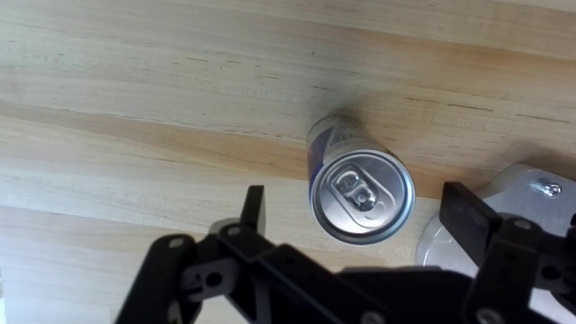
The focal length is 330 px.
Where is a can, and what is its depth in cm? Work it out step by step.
Location: (361, 190)
Edges: (319, 222), (382, 146)
Apparent size = sqrt((382 - 319)^2 + (222 - 146)^2) = 99 px
Physical size: about 5.4 cm
Distance = focal length * physical size / apparent size = 330 * 5.4 / 99 = 18.0 cm
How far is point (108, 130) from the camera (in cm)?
30.8
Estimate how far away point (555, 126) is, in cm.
29.1
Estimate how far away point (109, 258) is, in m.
0.342
